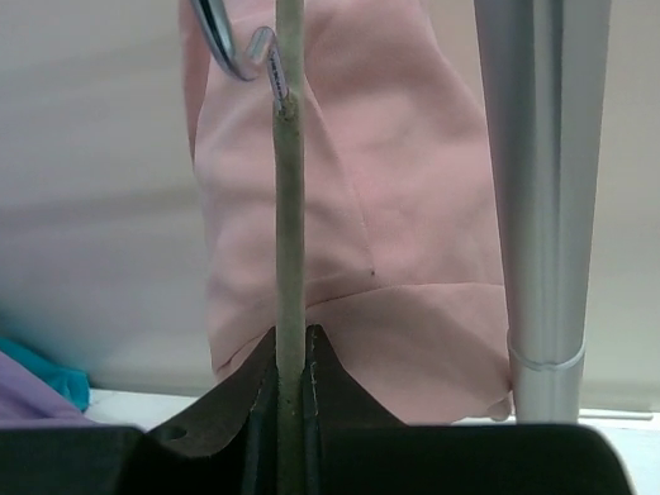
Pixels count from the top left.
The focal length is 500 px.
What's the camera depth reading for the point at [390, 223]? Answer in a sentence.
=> The point at [390, 223] has a depth from the camera of 159 mm.
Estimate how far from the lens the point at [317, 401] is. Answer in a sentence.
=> Along the camera's viewing axis, the point at [317, 401] is 87 mm out.
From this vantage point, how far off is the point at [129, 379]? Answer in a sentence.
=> The point at [129, 379] sits 721 mm from the camera.
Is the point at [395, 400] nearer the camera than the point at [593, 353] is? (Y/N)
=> Y
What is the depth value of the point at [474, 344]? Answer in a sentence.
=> In camera coordinates, the point at [474, 344] has a depth of 154 mm.
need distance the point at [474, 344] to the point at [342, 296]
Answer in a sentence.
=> distance from the point at [474, 344] to the point at [342, 296] is roughly 44 mm
